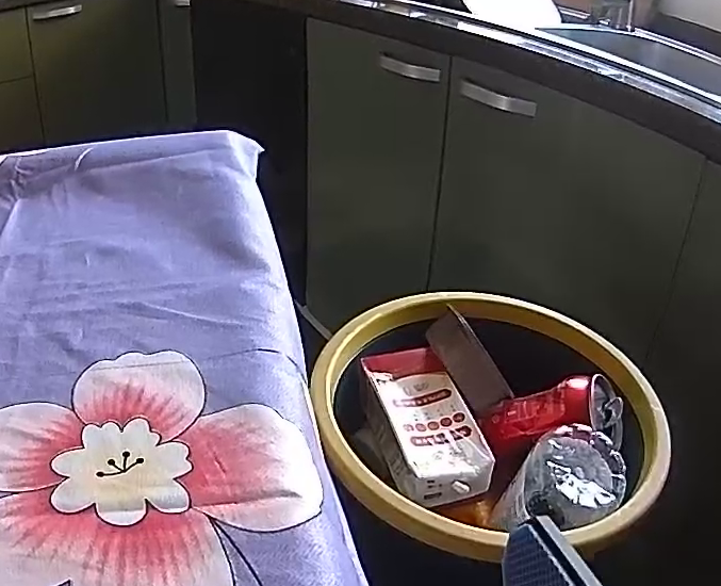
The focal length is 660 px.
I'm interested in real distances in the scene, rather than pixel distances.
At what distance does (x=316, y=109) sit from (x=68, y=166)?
75.9 centimetres

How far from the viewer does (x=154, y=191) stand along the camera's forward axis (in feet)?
1.63

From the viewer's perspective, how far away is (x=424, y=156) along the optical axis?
3.241ft

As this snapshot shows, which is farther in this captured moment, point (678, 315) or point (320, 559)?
point (678, 315)

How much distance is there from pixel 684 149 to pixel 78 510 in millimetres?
629

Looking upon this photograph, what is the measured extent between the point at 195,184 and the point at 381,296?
73.6 centimetres

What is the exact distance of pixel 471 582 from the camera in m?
0.36

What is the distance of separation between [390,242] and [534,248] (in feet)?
1.14

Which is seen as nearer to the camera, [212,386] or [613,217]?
[212,386]

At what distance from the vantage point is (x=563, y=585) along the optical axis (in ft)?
0.29

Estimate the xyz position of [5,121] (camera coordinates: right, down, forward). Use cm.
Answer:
(-101.1, -52.7, 167.7)

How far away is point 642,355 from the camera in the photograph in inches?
28.51

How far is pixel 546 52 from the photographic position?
73.7 centimetres

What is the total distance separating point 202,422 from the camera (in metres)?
0.30

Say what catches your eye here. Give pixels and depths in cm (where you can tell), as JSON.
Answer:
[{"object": "crumpled clear plastic bottle", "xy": [568, 482]}, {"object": "red-and-white carton", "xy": [424, 432], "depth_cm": 39.0}, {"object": "round bin", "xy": [490, 538], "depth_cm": 30.3}, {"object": "red can", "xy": [546, 407], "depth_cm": 40.4}]

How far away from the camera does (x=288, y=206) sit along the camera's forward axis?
4.752 feet

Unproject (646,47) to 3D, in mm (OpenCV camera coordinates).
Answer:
(502, -417, 991)

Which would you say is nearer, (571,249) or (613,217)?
(613,217)
